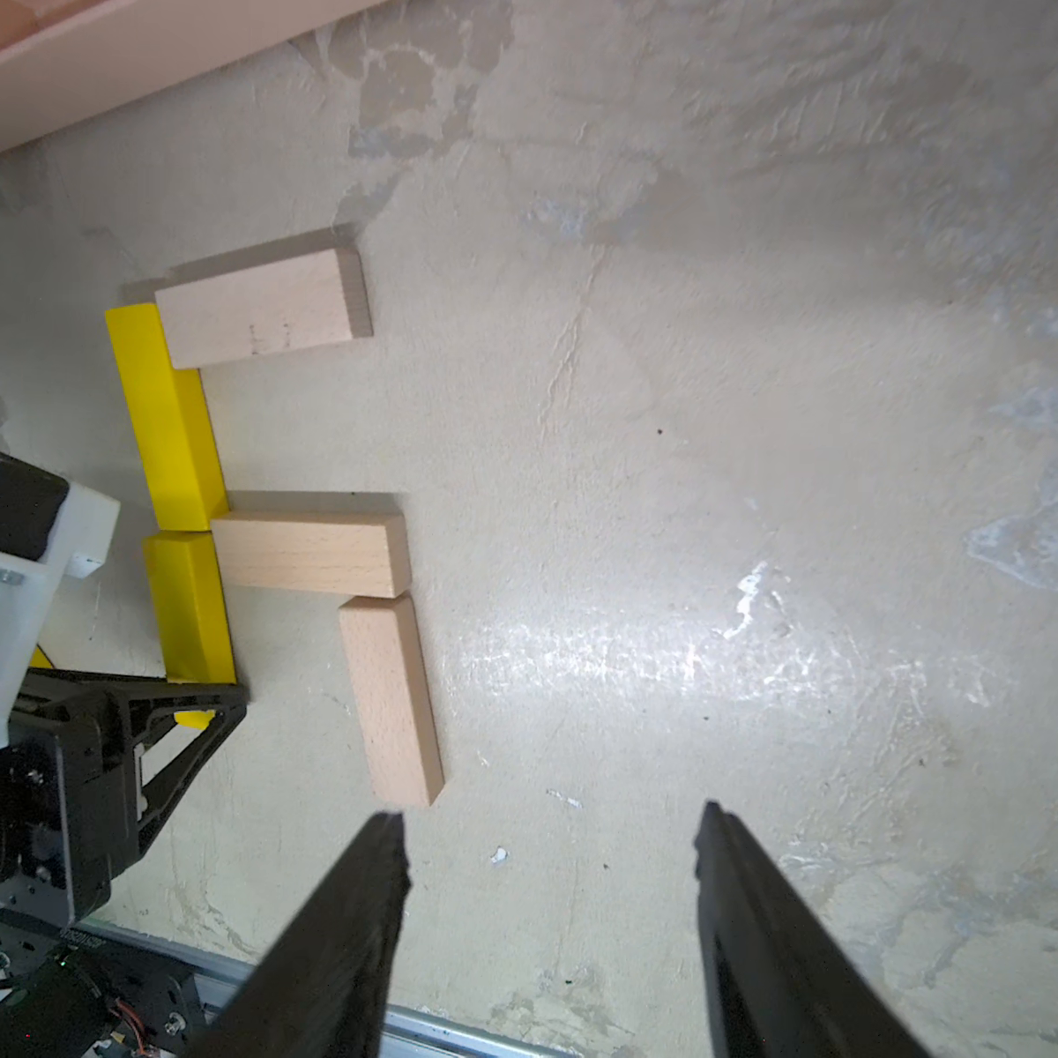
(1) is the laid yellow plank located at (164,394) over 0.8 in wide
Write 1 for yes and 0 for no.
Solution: 1
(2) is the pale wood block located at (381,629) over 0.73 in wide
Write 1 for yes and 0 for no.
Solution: 1
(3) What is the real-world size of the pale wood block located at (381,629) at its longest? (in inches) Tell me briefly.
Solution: End to end, the pale wood block located at (381,629) spans about 3.7 in.
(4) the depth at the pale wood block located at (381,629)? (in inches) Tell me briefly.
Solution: The depth of the pale wood block located at (381,629) is 9.8 in.
